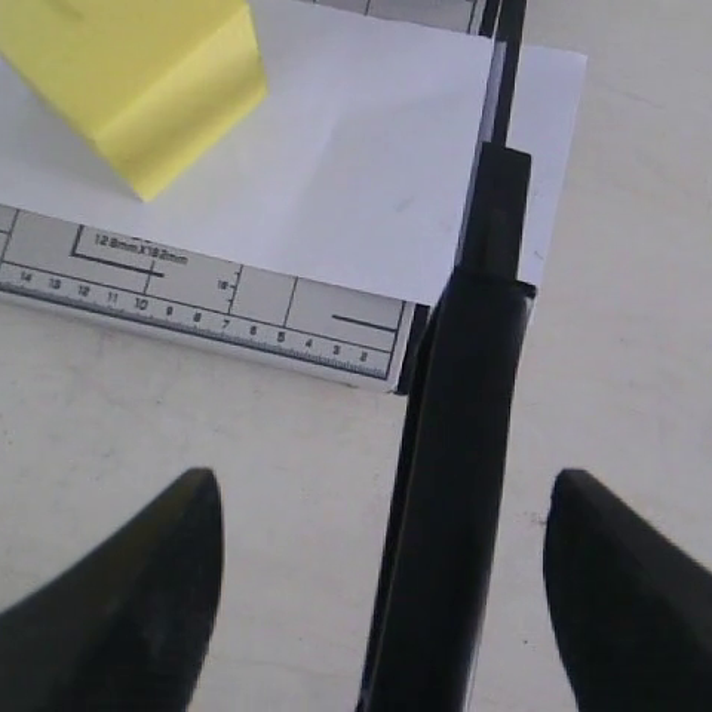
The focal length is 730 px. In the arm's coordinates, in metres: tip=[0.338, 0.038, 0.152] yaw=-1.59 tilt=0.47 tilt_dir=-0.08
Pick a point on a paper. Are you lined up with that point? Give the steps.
Paper: pixel (337, 186)
Going straight down, the gripper lands at: (365, 460)
Offset right in the picture: about -0.013 m
Offset up in the picture: about 0.101 m
Picture right, in the arm's axes = (cos(yaw), sin(yaw)) = (cos(-1.59), sin(-1.59)) = (-0.019, -1.000)
Picture up, in the arm's axes = (-sin(yaw), cos(yaw)) = (1.000, -0.019)
Move = offset right * picture right + offset up * picture up = -0.013 * (-0.019, -1.000) + 0.101 * (1.000, -0.019) = (0.101, 0.011) m
Target = tip + move = (0.338, 0.038) + (0.101, 0.011) = (0.439, 0.049) m
Length of the move = sqrt(0.101^2 + 0.011^2) = 0.102 m
Lined up (within 0.02 m)? 0.102 >= 0.02, so no
